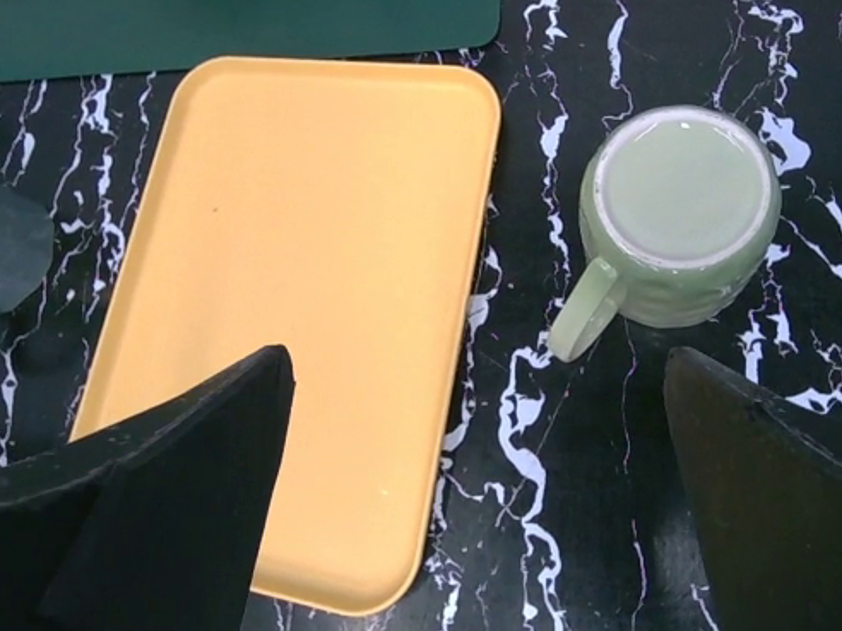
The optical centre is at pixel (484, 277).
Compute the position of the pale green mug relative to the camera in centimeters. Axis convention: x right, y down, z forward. 8.0, -3.3, 27.4
